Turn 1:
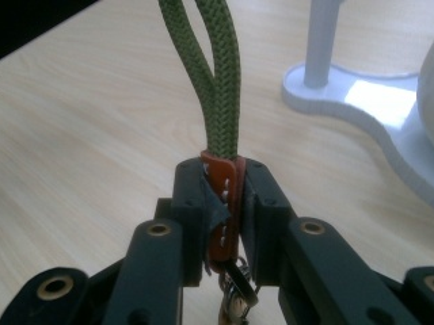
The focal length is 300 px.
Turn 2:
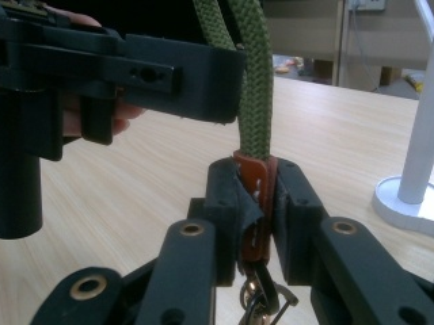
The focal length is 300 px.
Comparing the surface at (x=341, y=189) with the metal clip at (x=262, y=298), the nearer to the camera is the metal clip at (x=262, y=298).
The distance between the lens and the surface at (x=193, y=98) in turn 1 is 303 millimetres.
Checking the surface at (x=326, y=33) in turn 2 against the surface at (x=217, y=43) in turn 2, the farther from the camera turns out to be the surface at (x=326, y=33) in turn 2.
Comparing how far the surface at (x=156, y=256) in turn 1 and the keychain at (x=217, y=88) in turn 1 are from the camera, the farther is the keychain at (x=217, y=88) in turn 1.
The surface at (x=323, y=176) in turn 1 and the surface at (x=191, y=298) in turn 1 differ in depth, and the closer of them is the surface at (x=191, y=298) in turn 1.
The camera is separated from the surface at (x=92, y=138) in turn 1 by 283 millimetres.
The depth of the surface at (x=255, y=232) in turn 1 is 80 millimetres.
